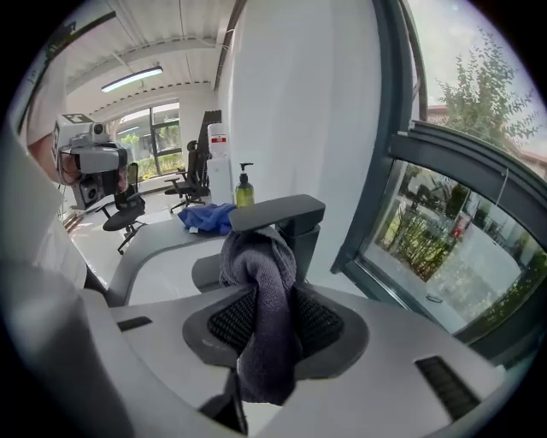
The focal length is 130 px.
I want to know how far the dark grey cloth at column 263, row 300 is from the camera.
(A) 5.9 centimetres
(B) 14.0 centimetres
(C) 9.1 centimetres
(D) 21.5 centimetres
C
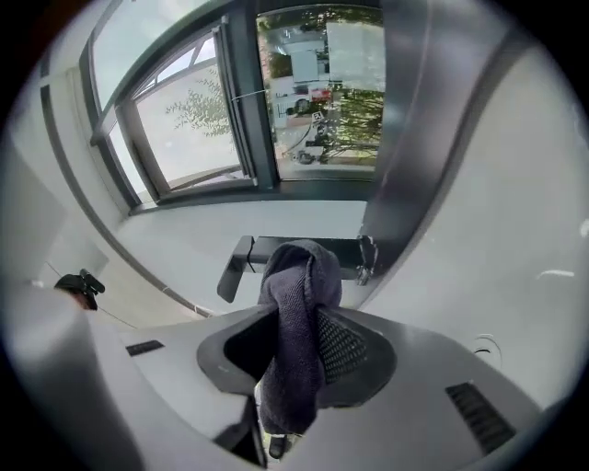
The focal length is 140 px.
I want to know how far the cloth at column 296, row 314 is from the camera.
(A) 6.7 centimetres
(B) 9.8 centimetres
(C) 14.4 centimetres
B
